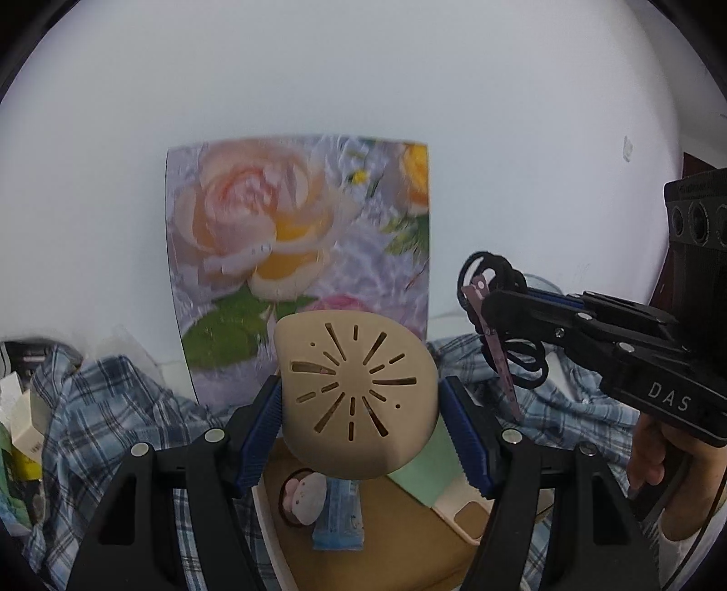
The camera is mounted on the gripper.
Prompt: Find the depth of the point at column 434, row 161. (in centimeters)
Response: Approximately 35.8 cm

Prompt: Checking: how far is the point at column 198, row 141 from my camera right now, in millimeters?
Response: Approximately 232 mm

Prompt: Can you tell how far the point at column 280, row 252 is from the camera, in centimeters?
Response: Approximately 27.3 cm

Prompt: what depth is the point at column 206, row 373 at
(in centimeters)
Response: Approximately 27.4 cm

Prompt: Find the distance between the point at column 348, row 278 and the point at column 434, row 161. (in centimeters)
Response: Approximately 22.3 cm

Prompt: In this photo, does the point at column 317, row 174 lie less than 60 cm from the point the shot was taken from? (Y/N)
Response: Y

